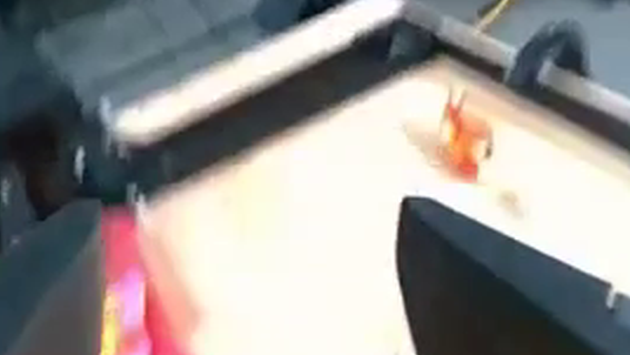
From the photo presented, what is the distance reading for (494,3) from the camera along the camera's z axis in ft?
8.632

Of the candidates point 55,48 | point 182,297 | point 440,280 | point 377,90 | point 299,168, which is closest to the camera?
point 440,280

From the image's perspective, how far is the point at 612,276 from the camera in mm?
480

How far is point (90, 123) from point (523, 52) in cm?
40.1

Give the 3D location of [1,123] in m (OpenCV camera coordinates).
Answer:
(-0.241, -0.040, 0.557)

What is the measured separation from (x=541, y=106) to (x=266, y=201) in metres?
0.226

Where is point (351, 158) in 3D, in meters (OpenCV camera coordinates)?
(0.027, -0.017, 0.638)

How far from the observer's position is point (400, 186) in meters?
0.593

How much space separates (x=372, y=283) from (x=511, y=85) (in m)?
0.219

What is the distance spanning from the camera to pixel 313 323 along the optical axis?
0.504 meters

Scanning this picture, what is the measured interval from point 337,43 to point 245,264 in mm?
317

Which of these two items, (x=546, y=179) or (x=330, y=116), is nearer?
(x=546, y=179)

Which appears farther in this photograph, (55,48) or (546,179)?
(55,48)

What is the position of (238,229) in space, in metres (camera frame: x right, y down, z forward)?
(-0.061, 0.040, 0.602)

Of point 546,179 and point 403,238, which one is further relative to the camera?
point 546,179

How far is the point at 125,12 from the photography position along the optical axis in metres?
3.534

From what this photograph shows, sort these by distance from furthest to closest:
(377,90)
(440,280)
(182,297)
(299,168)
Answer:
(377,90) → (299,168) → (182,297) → (440,280)

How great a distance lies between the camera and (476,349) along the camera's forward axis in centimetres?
8.9

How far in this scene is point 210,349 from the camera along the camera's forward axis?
50.6cm

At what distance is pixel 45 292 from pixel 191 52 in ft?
9.639

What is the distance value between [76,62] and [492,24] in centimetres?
173.9

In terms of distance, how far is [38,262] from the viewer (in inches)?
3.12

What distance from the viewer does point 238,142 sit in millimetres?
687
